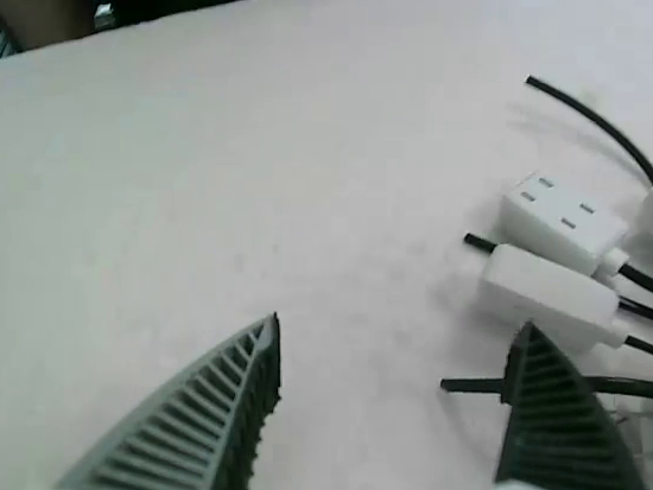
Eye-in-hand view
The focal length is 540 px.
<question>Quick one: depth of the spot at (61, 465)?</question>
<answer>About 210 mm.</answer>
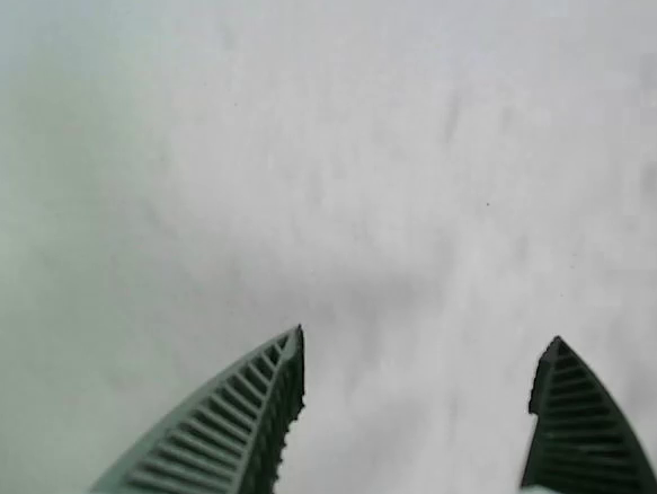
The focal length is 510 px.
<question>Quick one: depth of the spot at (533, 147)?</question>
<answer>About 154 mm.</answer>
